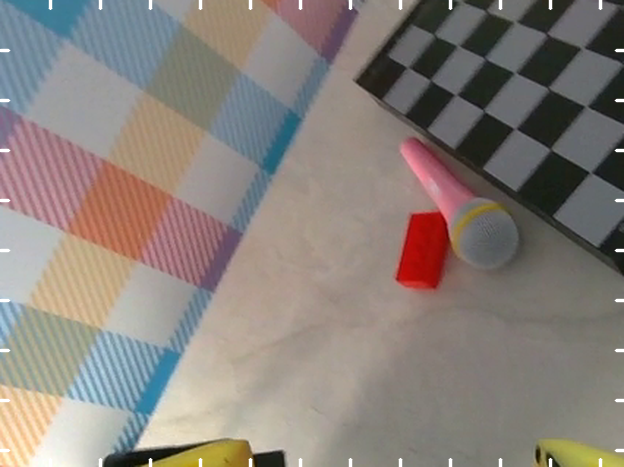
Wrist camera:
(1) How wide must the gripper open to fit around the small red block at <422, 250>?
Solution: about 3.8 cm
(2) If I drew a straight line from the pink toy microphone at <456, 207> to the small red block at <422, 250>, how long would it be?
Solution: about 5.1 cm
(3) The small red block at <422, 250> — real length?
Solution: about 6.8 cm
